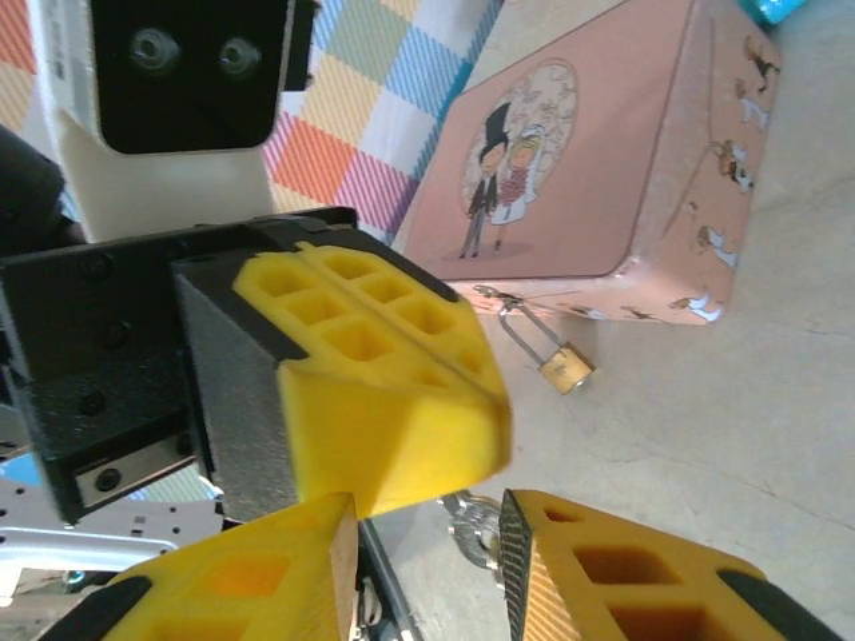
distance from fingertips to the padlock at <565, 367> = 276 mm
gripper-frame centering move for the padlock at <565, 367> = right: 94 mm, down: 110 mm
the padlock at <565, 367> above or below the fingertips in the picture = above
